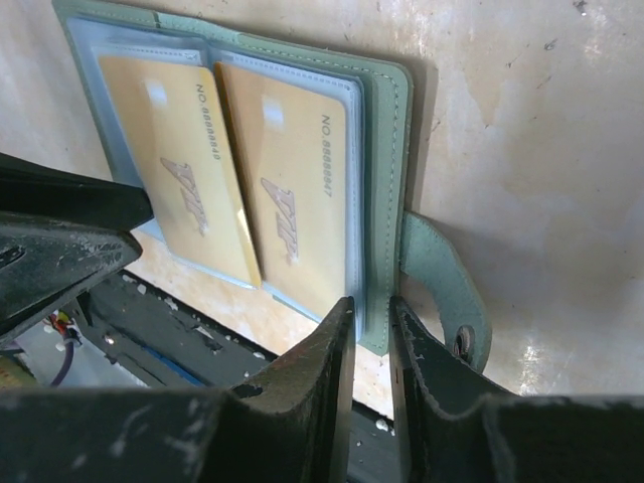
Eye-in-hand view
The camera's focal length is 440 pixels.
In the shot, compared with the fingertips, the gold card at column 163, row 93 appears higher.
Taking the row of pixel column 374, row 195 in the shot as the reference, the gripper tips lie below it.
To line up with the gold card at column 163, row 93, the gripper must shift left.
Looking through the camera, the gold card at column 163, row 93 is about 14.3 cm away.
